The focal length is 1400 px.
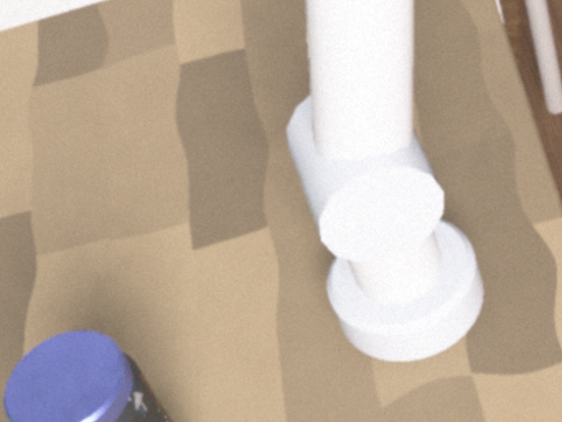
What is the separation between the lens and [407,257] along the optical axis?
785mm

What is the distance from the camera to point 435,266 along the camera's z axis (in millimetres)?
810

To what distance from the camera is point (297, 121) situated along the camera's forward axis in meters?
0.772

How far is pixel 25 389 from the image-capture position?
2.389 feet

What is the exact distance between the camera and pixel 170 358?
0.881 m

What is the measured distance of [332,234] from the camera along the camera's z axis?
0.742 metres

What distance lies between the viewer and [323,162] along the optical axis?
2.424ft
